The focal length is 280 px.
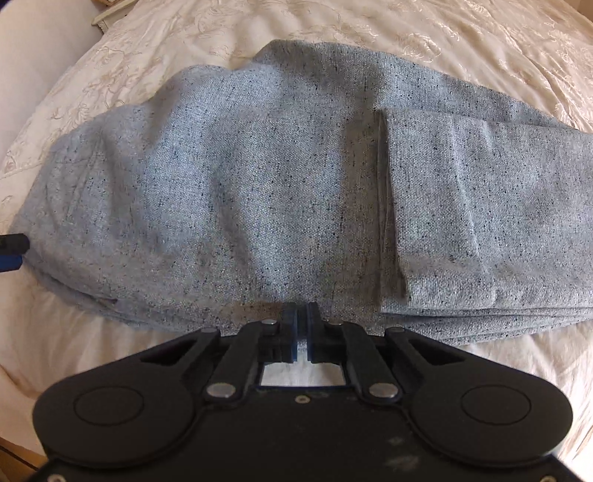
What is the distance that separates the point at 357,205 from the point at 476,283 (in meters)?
0.080

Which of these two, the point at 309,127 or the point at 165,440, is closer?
the point at 165,440

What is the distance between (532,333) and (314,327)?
0.453 ft

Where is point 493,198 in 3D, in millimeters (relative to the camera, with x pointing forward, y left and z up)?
(141, -118, 31)

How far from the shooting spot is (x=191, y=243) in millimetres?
156

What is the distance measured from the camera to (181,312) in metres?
0.132

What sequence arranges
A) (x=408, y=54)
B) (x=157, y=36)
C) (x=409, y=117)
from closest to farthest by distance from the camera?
(x=409, y=117)
(x=408, y=54)
(x=157, y=36)

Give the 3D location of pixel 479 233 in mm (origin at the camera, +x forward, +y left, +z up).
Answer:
(137, -102, 9)

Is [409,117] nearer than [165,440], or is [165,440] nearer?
[165,440]

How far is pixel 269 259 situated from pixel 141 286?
76 millimetres

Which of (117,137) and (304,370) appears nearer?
(304,370)

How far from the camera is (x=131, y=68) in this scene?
24.7 centimetres

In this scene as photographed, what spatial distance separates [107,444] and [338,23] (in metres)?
0.343

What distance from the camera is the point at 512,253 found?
0.131 metres

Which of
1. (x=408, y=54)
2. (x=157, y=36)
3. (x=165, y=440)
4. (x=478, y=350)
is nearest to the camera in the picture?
(x=165, y=440)

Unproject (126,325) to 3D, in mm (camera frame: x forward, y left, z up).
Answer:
(137, 108, -47)

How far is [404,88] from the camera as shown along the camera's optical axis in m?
0.162

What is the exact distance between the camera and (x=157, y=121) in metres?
0.167

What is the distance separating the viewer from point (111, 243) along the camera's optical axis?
0.155m

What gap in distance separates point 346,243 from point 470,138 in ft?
0.371

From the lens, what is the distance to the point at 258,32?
228mm

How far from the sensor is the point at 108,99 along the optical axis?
0.230m

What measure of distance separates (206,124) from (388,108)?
12.3 centimetres
